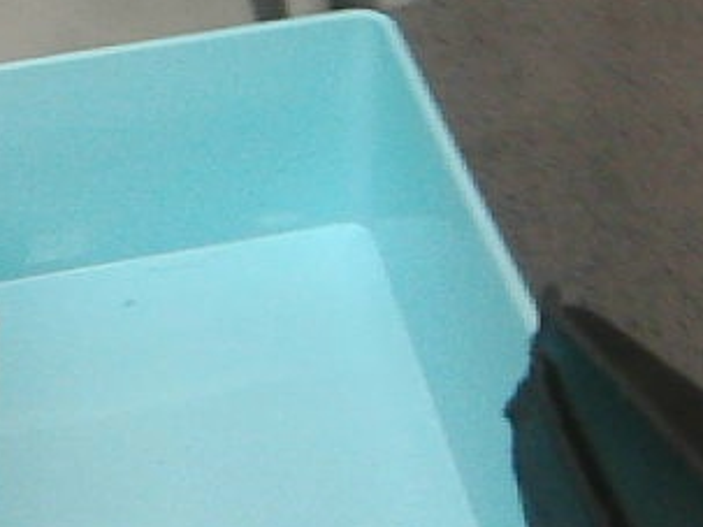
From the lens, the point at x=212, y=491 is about 38.9 centimeters away.
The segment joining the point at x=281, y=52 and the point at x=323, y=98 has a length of 2.8 centimeters.
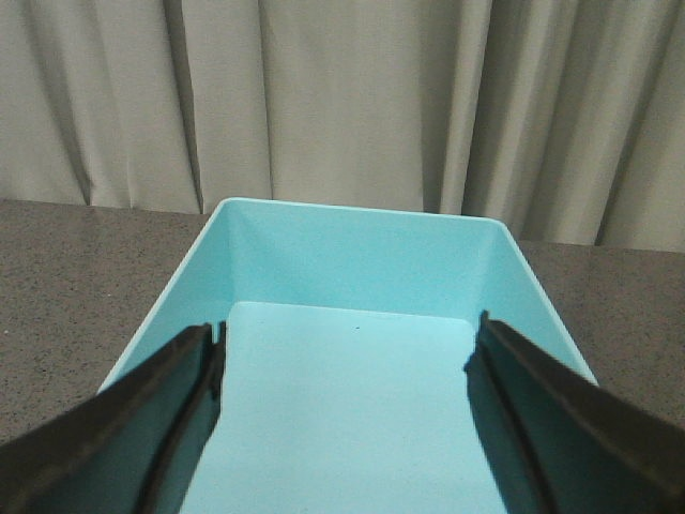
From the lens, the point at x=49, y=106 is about 59.5 centimeters away.
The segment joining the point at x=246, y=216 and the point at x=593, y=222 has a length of 43.8 centimeters.
